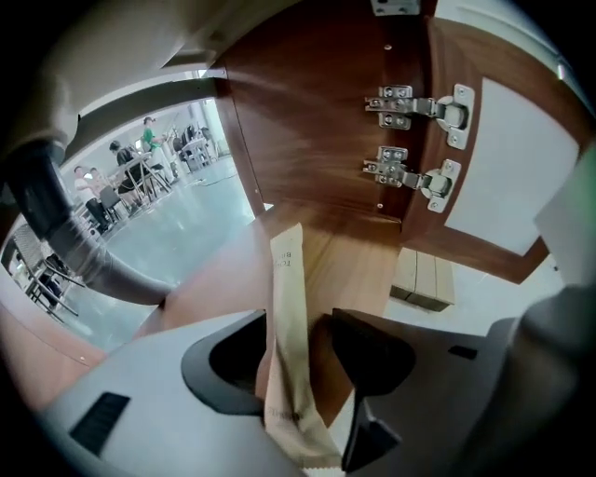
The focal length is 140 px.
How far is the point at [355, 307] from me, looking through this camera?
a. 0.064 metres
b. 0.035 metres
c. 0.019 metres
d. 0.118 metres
d
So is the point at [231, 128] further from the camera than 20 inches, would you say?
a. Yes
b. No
b
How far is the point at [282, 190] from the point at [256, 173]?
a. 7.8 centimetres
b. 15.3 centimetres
a
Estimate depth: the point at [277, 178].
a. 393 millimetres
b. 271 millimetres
b
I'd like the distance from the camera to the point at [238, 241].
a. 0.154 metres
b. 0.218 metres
b
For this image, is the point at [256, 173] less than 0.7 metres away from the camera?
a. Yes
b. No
a
